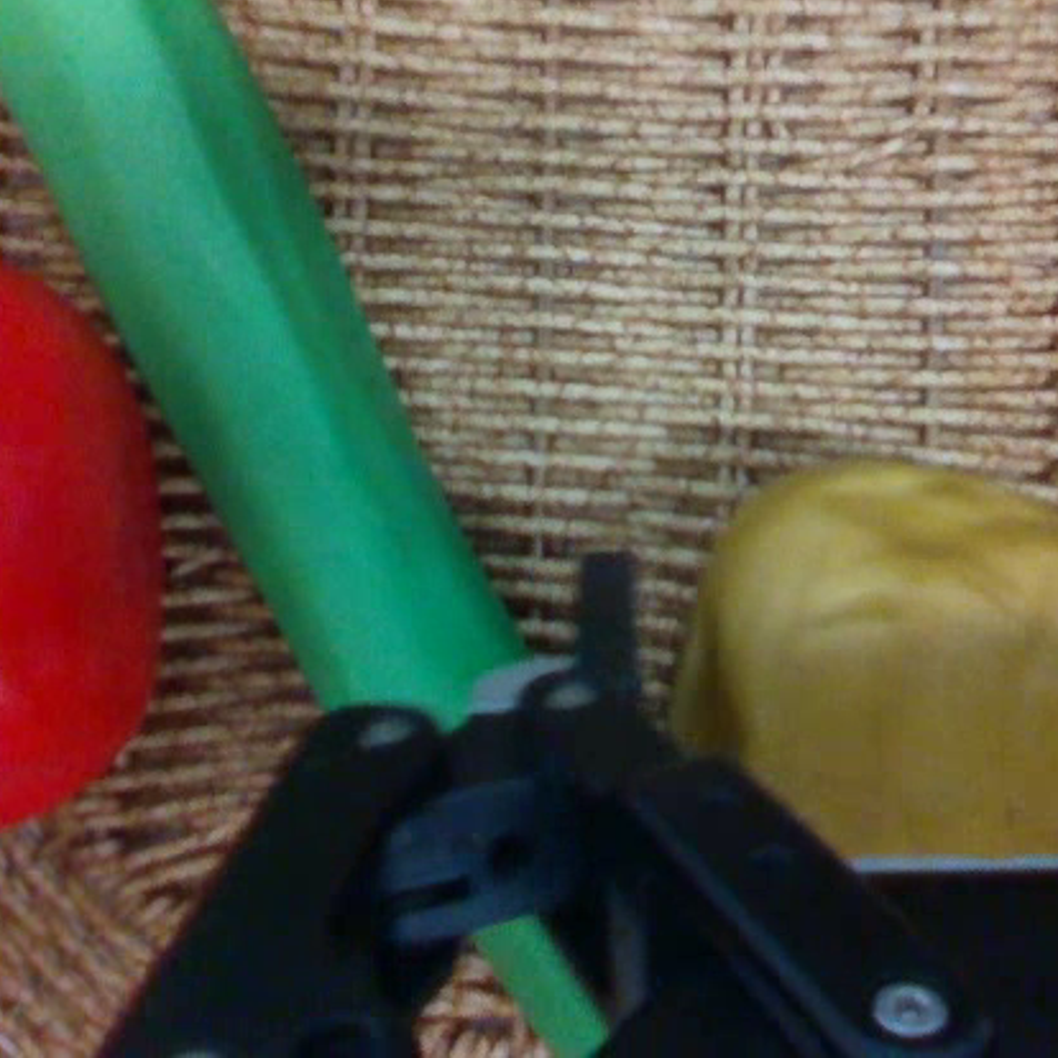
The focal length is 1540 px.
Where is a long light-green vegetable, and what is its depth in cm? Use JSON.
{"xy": [208, 318], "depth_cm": 20.6}
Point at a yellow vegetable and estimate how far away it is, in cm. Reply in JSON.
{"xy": [898, 650], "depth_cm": 17.8}
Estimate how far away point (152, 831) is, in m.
0.234
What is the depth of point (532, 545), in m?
0.231
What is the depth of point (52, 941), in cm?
23.2
